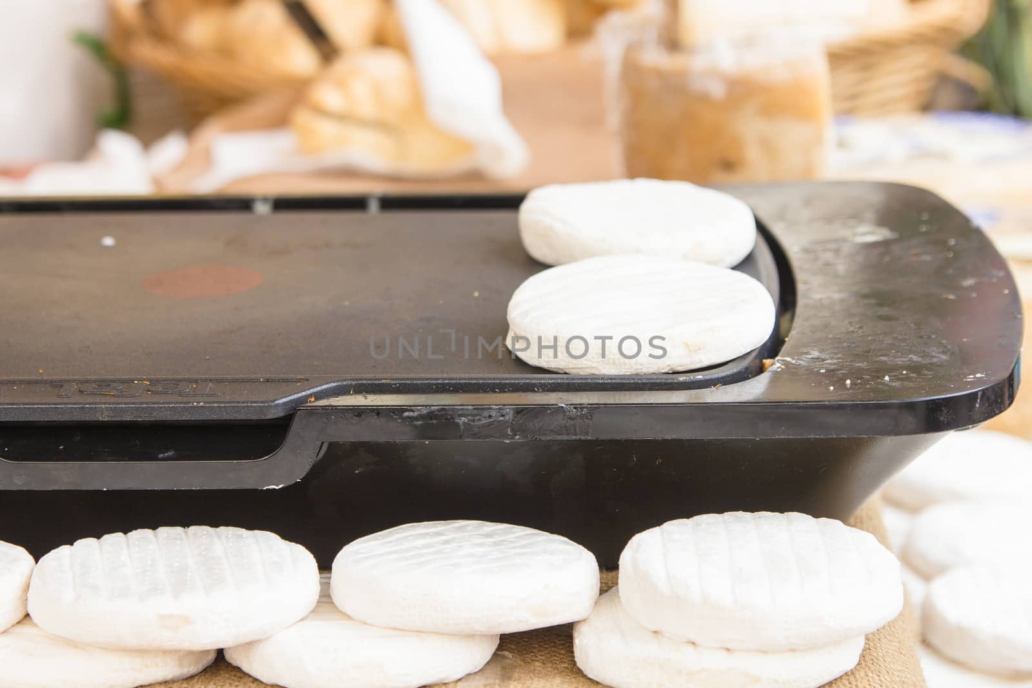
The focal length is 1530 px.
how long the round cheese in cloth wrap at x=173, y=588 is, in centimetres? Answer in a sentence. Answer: The estimate for the length of the round cheese in cloth wrap at x=173, y=588 is 10.3 centimetres.
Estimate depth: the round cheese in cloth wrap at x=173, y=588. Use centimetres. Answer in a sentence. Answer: From the lens, the round cheese in cloth wrap at x=173, y=588 is about 54.4 centimetres away.
